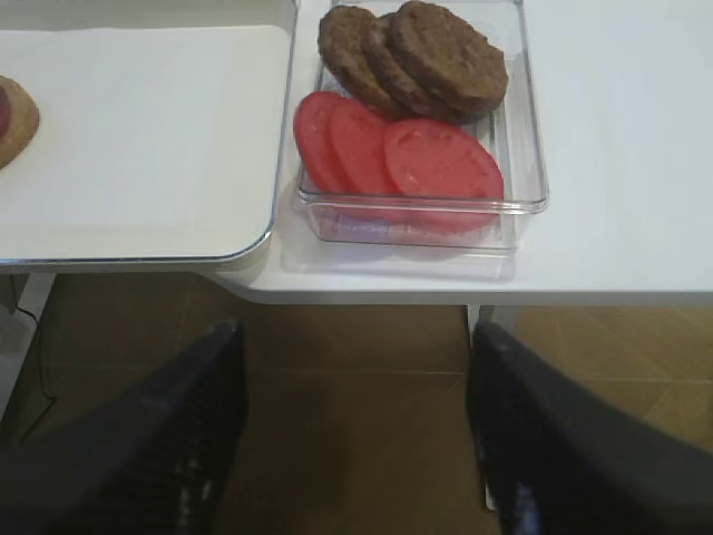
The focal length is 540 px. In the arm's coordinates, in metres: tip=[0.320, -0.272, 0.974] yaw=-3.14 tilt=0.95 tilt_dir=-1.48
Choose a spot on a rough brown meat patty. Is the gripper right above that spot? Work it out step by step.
Rough brown meat patty: at (439, 49)
Going straight down, the gripper lands at: (395, 484)
Error right in the picture ≈ 0.037 m
Error up in the picture ≈ 0.250 m
Picture right, in the arm's axes = (cos(yaw), sin(yaw)) = (cos(-3.14), sin(-3.14)) = (-1.000, -0.002)
Picture up, in the arm's axes = (-sin(yaw), cos(yaw)) = (0.002, -1.000)
Move = error right × picture right + error up × picture up = 0.037 × (-1.000, -0.002) + 0.250 × (0.002, -1.000) = (-0.036, -0.250) m
Target = tip + move = (0.320, -0.272) + (-0.036, -0.250) = (0.284, -0.522) m
Length of the move = √((-0.036)² + (-0.250)²) = 0.253 m
Lined up (within 0.02 m)? 0.253 ≥ 0.02, so no
